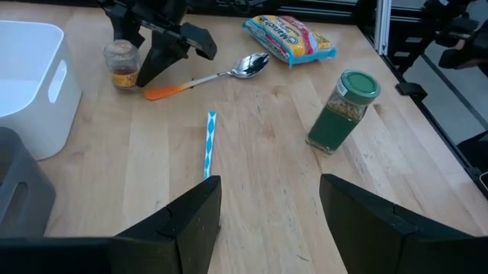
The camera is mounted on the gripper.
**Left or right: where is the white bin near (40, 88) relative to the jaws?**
Left.

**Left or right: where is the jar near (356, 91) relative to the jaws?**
Right.

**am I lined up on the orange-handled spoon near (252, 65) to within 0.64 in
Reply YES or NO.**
NO.

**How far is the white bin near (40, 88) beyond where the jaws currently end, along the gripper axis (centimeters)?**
13.0 cm.

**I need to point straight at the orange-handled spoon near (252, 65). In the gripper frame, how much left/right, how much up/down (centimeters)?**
0.2 cm left, 3.3 cm up.

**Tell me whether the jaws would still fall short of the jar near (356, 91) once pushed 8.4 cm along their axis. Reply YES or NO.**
YES.

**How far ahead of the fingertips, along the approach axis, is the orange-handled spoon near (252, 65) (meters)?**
0.312 m.

